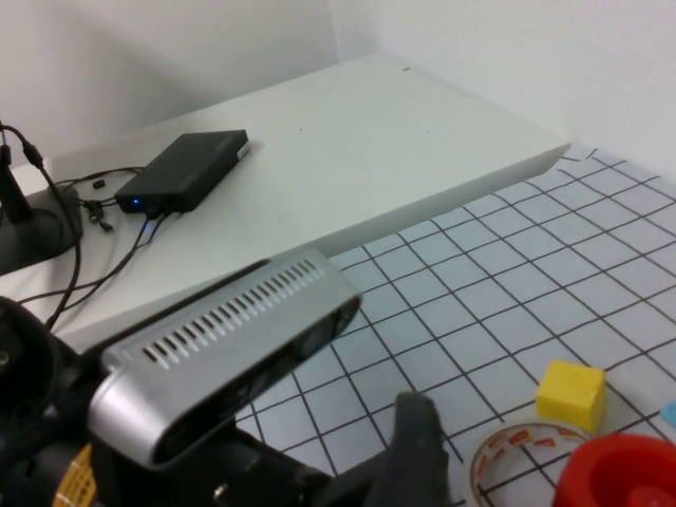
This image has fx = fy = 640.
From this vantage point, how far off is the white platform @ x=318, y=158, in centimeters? Depth: 89.7 cm.
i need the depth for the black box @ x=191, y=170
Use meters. I'd estimate 0.899 m.
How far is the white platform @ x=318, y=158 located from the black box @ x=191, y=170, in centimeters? 17.9 cm or so.
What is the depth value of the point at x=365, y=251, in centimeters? About 63.1 cm from the camera.
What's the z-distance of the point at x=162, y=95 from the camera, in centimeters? Roughly 136.7 cm from the viewpoint.
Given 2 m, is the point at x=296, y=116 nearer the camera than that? Yep
